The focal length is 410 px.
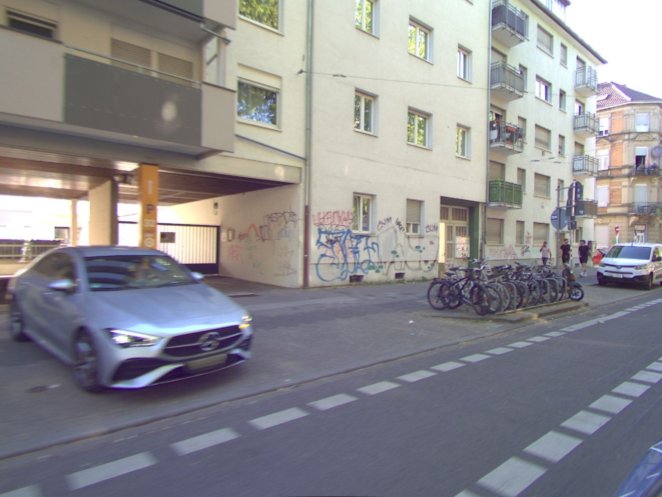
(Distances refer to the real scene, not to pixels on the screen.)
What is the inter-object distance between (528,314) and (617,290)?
25.9 ft

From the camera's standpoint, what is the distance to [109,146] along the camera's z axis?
9318 millimetres

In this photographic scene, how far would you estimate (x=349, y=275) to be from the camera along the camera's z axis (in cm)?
1386

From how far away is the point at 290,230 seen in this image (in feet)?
42.9

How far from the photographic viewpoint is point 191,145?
9.66 metres

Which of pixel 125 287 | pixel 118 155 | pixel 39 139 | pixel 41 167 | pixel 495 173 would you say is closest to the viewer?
pixel 125 287

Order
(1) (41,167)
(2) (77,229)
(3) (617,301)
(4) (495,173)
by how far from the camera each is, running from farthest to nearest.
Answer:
(4) (495,173)
(2) (77,229)
(3) (617,301)
(1) (41,167)

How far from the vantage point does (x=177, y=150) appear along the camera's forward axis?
402 inches

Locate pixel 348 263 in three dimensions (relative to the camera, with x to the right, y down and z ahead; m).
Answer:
(0.62, 0.47, 13.87)

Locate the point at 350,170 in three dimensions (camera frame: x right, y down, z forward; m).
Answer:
(0.66, -2.53, 13.77)

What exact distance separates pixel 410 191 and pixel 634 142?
36578 millimetres

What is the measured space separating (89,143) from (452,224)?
14.6 m

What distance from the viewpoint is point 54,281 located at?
4.74 m

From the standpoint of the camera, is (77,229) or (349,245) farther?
(77,229)

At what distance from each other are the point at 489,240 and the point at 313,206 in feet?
36.8

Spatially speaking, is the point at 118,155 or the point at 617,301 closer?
the point at 118,155

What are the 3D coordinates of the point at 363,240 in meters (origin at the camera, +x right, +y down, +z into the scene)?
(1.13, -0.25, 14.26)

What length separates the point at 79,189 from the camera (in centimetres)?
1565

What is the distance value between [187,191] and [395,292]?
900cm

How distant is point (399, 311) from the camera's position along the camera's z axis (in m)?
9.37

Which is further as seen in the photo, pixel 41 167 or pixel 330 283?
pixel 330 283

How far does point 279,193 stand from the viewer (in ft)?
44.5

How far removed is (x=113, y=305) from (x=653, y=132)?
1956 inches
